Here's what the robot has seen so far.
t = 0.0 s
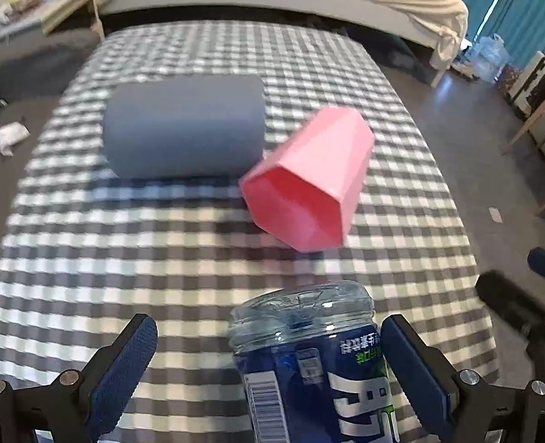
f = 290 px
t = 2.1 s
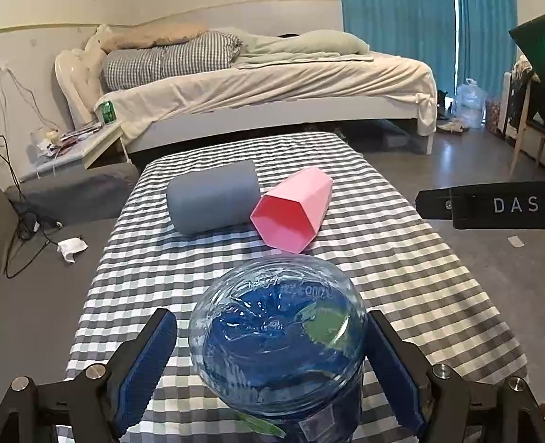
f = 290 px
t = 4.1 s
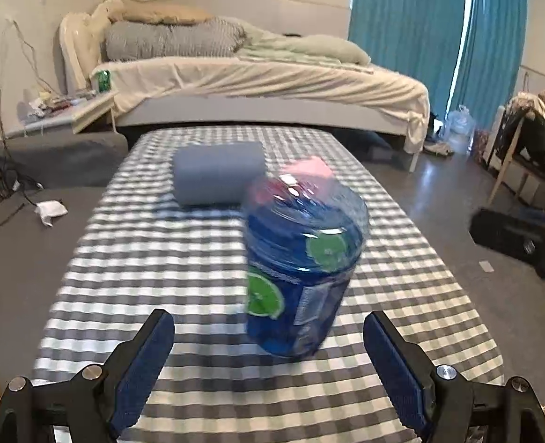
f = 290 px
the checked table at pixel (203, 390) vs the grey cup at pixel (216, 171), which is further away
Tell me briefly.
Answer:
That would be the grey cup.
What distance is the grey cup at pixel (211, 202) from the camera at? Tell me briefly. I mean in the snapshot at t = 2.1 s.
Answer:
Roughly 30.1 cm from the viewpoint.
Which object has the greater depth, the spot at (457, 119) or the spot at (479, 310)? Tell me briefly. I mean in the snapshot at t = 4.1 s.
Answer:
The spot at (457, 119) is further.
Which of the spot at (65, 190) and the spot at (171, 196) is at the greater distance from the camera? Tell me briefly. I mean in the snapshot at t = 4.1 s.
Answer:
The spot at (65, 190) lies farther out.
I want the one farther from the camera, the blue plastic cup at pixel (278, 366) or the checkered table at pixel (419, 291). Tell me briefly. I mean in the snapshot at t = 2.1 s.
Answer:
The checkered table is the more distant one.
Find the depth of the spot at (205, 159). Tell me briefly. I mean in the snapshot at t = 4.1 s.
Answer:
It's about 29.8 cm away.
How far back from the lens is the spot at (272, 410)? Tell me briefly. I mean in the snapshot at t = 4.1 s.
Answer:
That's 15.4 cm.
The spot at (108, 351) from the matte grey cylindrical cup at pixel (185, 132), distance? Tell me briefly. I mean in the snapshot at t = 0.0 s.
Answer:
I get 12.4 cm.
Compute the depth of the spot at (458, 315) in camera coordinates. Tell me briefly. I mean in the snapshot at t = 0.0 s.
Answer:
That's 18.2 cm.
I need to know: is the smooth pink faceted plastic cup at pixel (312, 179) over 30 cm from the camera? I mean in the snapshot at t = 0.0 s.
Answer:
no
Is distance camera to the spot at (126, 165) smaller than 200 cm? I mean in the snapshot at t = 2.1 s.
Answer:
yes
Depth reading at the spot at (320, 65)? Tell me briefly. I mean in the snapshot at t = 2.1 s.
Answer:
That's 135.5 cm.
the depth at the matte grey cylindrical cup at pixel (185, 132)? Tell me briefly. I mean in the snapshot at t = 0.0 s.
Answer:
It's roughly 15.7 cm from the lens.
